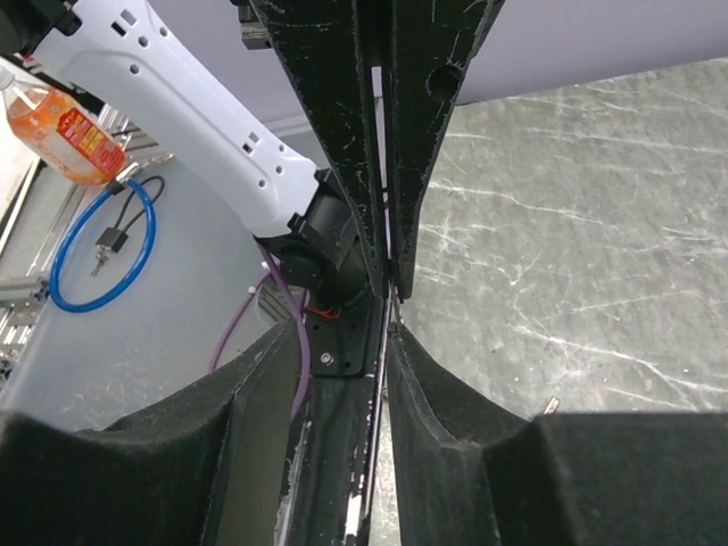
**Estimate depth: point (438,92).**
11.5 cm or so.

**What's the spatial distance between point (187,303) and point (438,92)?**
About 53.5 cm, straight-line.

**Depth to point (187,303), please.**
It's 59.1 cm away.

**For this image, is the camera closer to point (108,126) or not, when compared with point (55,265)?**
No.

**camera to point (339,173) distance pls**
Roughly 13.4 cm.

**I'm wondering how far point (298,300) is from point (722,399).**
Approximately 37.8 cm.

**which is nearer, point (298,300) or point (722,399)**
point (722,399)

